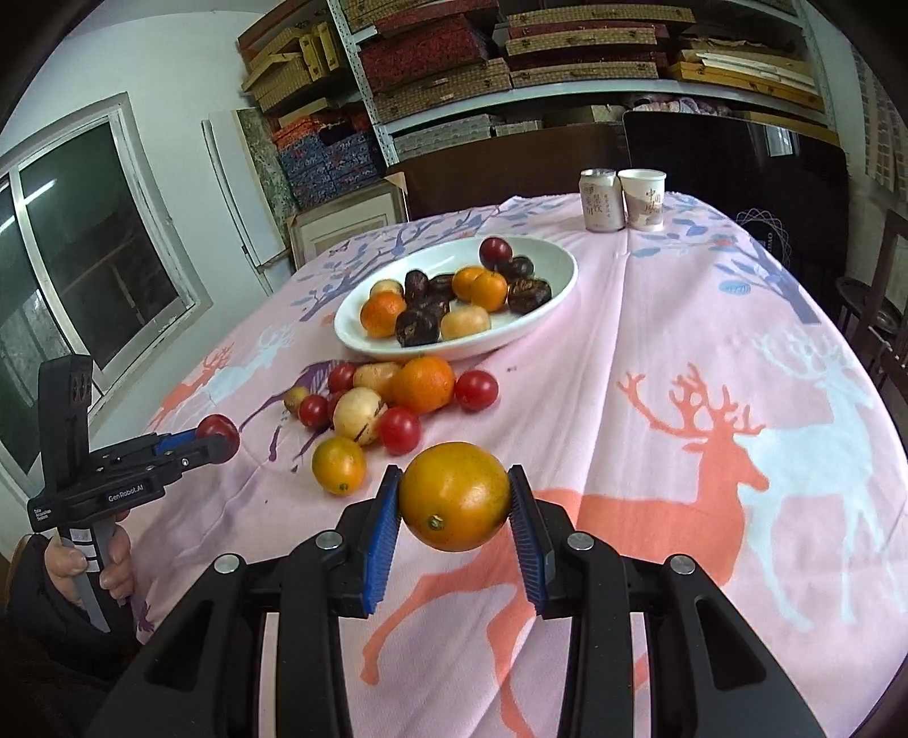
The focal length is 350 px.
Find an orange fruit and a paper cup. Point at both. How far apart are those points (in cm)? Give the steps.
Orange fruit: at (454, 497), depth ≈ 10.1 cm
Paper cup: at (643, 197), depth ≈ 38.3 cm
Gap across the image ≈ 39.3 cm
Depth gap = 38.3 - 10.1 = 28.2 cm
Distance = sqrt(gap across the image^2 + depth gap^2) = sqrt(39.3^2 + 28.2^2) = 48.4 cm
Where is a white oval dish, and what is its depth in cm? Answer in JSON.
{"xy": [545, 307], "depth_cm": 26.2}
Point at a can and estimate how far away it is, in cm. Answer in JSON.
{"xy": [600, 200], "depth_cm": 41.6}
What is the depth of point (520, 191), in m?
1.128
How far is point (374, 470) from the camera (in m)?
0.230
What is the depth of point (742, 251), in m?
0.290
